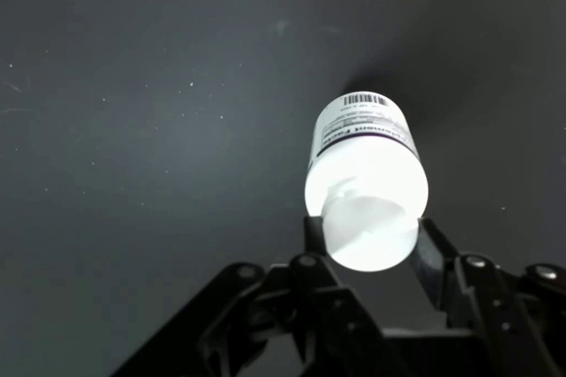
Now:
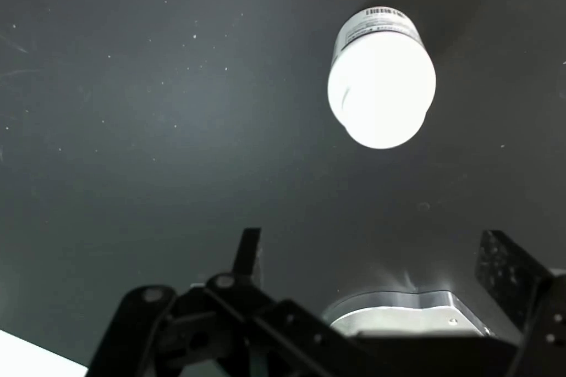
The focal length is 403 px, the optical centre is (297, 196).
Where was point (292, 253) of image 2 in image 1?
hidden
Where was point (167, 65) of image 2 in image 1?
[161, 110]
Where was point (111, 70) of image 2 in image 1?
[104, 113]
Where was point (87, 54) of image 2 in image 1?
[81, 96]
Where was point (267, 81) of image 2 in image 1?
[262, 131]
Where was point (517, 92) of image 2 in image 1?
[519, 155]
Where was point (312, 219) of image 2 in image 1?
hidden
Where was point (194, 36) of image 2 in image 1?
[191, 83]
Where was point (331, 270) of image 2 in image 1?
hidden
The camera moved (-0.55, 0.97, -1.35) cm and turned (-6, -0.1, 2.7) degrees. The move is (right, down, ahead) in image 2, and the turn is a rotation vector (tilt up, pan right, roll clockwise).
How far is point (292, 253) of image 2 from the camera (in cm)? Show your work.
Match in image 1: hidden, so can't triangulate
Estimated depth ≈ 39.9 cm
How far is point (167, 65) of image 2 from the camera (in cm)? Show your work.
Match in image 1: (161, 110)
Lens distortion: small
Corrected for the turn = (161, 110) rotated by (6, 0.1, -2.7) degrees = (153, 72)
Disparity in x = 153 − 167 = -14 px
Pixels from centre = 153 − 297 = -144 px
Depth = (focal length × move right − pixels from centre × move ahead) ÷ disparity = (403 × (-0.55) − (-144) × (-1.35)) ÷ (-14) = (-221.65 − 194.4) ÷ (-14) = -416.05 ÷ (-14) = 29.7 cm
